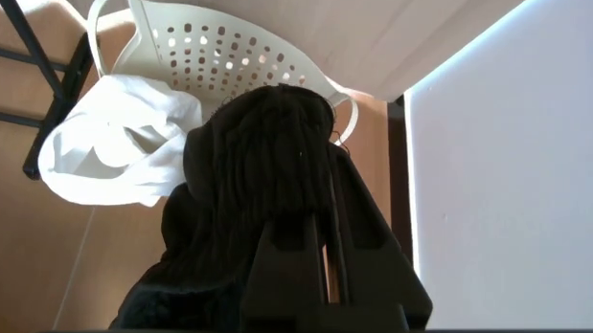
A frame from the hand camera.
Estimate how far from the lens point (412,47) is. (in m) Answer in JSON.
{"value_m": 0.905}
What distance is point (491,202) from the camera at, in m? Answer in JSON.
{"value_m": 0.721}
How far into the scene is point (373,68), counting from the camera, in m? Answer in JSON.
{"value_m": 1.010}
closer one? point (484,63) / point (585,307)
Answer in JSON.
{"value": "point (585,307)"}
